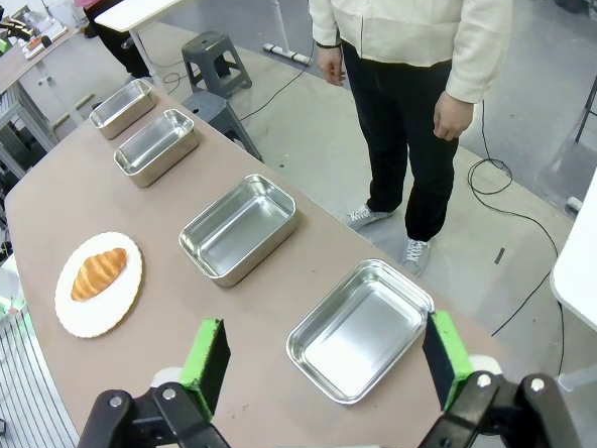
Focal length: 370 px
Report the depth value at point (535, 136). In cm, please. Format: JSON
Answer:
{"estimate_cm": 171.0}
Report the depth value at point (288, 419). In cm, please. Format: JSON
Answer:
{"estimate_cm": 45.1}
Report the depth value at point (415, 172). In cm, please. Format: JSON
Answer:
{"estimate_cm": 114.0}
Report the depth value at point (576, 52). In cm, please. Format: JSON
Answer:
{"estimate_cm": 206.2}
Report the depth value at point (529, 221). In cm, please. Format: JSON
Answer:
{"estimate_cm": 146.1}
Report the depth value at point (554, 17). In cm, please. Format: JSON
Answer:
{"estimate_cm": 238.9}
